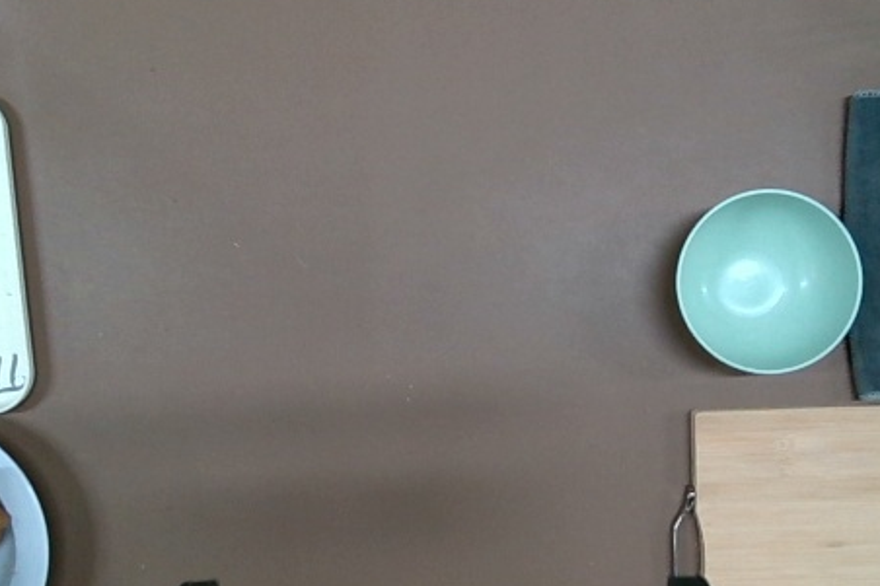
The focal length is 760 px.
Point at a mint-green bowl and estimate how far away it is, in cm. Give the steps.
Location: (768, 279)
Opposite edges: (676, 281), (861, 281)
Size in pixels = 861 - 676 = 185 px
Actual size ≈ 13.1 cm
Depth = focal length × actual size / size in pixels = 760 × 13.1 / 185 = 53.8 cm
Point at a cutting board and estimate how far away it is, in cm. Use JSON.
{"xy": [857, 565], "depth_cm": 57.8}
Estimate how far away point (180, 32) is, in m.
0.612
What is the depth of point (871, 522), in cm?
57.8
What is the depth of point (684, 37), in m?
0.594
